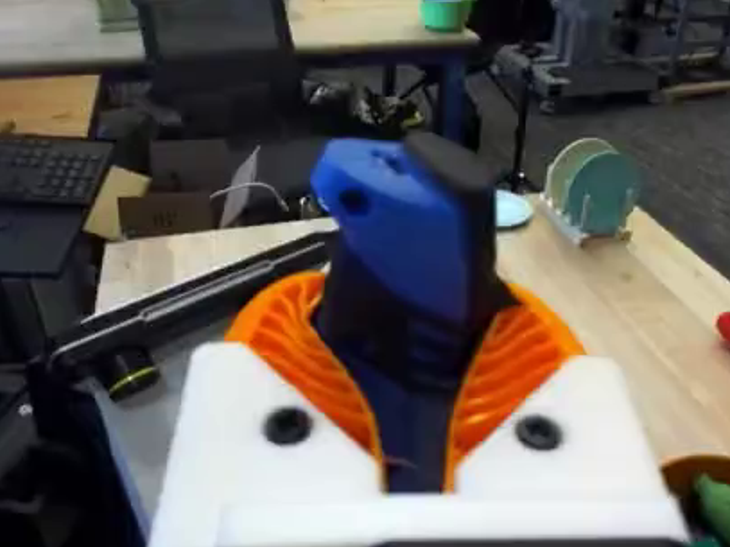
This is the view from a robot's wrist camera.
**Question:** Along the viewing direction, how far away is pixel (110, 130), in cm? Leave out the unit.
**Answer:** 191.3

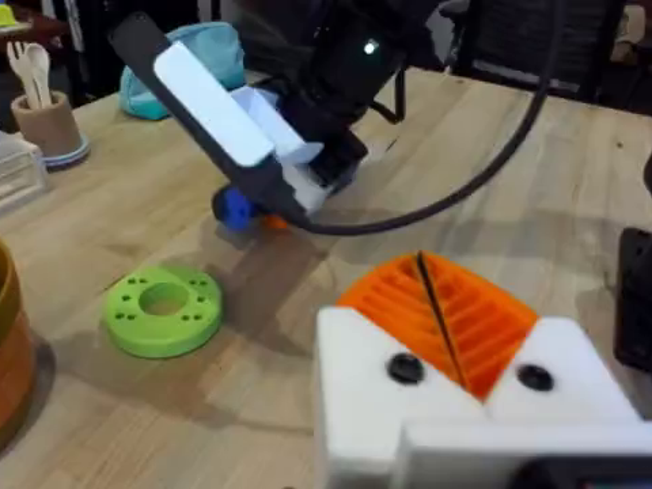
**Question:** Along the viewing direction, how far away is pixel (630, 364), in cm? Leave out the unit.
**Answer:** 38.9

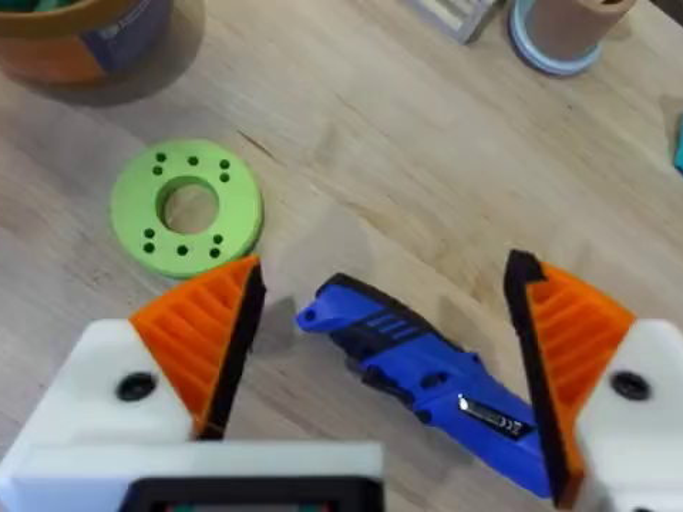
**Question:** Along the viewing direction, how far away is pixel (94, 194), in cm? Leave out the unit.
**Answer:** 33.9

